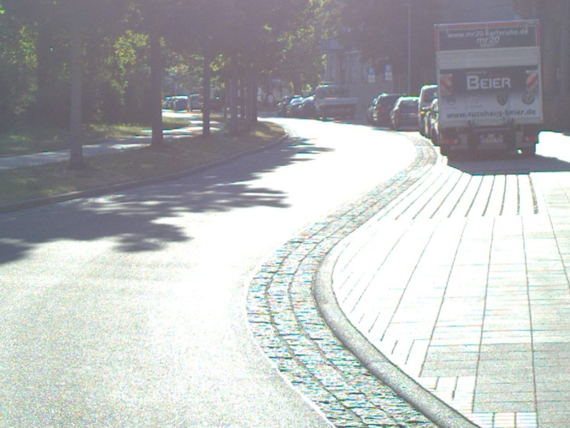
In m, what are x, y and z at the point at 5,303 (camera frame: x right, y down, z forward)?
(-1.92, 0.61, 14.45)

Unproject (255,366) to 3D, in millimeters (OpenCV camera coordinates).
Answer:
(-165, 837, 11730)

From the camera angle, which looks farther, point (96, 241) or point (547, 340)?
point (96, 241)

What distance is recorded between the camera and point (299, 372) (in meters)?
11.5

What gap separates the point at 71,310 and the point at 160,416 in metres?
4.35

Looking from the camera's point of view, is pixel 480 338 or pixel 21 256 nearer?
pixel 480 338

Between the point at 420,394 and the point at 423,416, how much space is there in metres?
0.55

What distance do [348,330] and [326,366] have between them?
1.68 metres

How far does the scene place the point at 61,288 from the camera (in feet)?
50.9

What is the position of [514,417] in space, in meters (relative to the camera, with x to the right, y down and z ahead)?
(1.06, 0.94, 9.85)

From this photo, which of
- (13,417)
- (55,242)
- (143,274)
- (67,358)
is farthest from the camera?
(55,242)

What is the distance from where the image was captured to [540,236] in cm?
2041

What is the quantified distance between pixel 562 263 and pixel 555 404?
707cm

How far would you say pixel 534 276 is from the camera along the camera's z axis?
53.3ft

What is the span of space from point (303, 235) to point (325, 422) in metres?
11.3

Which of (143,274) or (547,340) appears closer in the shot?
(547,340)

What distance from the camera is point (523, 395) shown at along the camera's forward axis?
10510 mm

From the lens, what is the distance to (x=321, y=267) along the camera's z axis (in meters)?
17.8

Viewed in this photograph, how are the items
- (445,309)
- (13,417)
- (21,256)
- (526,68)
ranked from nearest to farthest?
(13,417) < (445,309) < (21,256) < (526,68)

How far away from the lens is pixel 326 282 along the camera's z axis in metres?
16.6

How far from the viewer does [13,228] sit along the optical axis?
22.1m

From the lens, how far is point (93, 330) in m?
13.1

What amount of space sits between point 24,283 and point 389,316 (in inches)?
129
